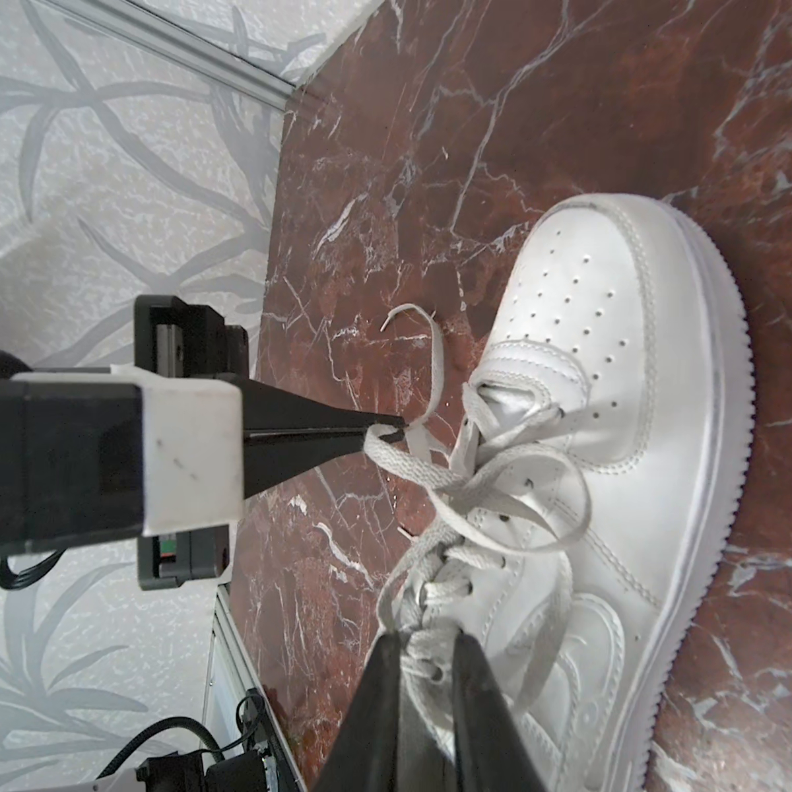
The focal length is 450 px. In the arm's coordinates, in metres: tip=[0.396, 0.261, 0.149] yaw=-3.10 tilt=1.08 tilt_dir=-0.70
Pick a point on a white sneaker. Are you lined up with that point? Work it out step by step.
White sneaker: at (561, 559)
Spot straight below the gripper: (642, 587)
Error right in the image ≈ -0.016 m
Error up in the image ≈ 0.009 m
Image right, in the arm's axes = (cos(yaw), sin(yaw)) = (cos(-3.10), sin(-3.10)) = (-0.999, -0.042)
Image up, in the arm's axes = (-sin(yaw), cos(yaw)) = (0.042, -0.999)
Move = error right * image right + error up * image up = -0.016 * (-0.999, -0.042) + 0.009 * (0.042, -0.999) = (0.016, -0.008) m
New position = tip + move = (0.396, 0.261) + (0.016, -0.008) = (0.412, 0.253) m
Distance to move = sqrt(0.016^2 + (-0.008)^2) = 0.018 m
Lined up (within 0.02 m)? 0.018 < 0.02, so yes
